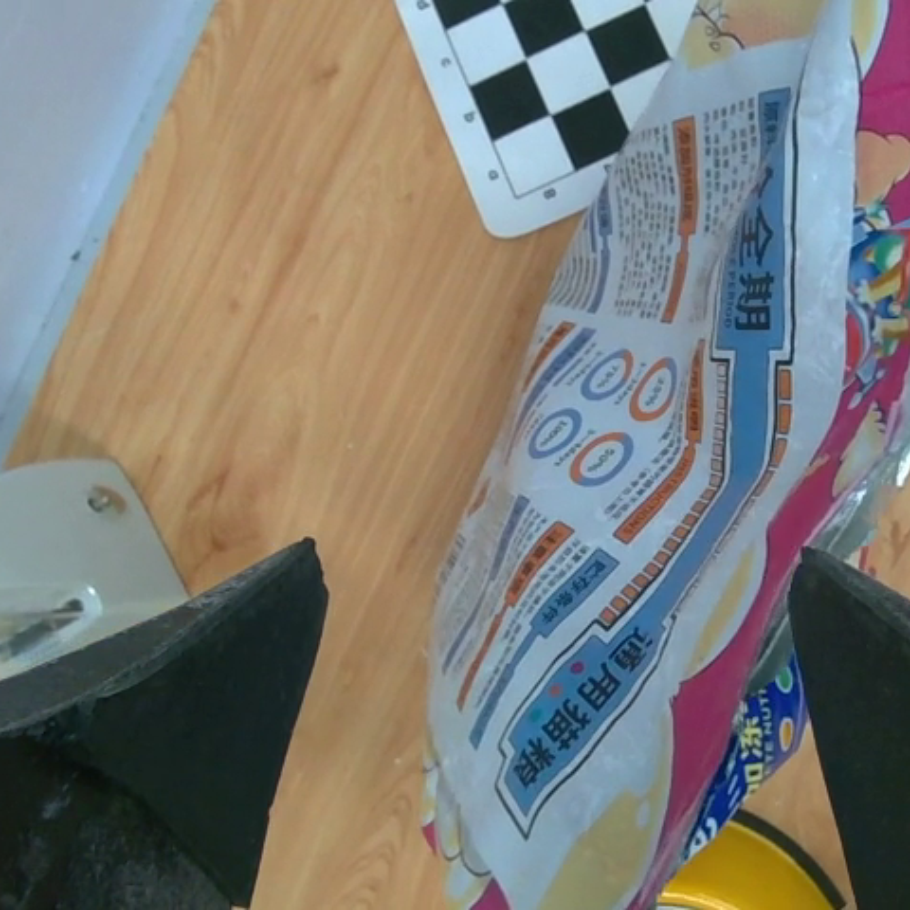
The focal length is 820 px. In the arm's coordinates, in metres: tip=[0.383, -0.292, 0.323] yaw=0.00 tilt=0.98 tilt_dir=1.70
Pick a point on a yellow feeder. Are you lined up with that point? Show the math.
Yellow feeder: at (751, 873)
Where the gripper would land if lowered vertically: (613, 547)
Gap right in the image ≈ 0.051 m
Gap up in the image ≈ -0.168 m
Image right, in the arm's axes = (cos(yaw), sin(yaw)) = (cos(0.00), sin(0.00)) = (1.000, 0.000)
Image up, in the arm's axes = (-sin(yaw), cos(yaw)) = (0.000, 1.000)
Move = gap right × image right + gap up × image up = 0.051 × (1.000, 0.000) + (-0.168) × (0.000, 1.000) = (0.051, -0.168) m
Target = tip + move = (0.383, -0.292) + (0.051, -0.168) = (0.434, -0.460) m
Distance to move = √(0.051² + (-0.168)²) = 0.176 m
Lined up (within 0.02 m)? 0.176 ≥ 0.02, so no
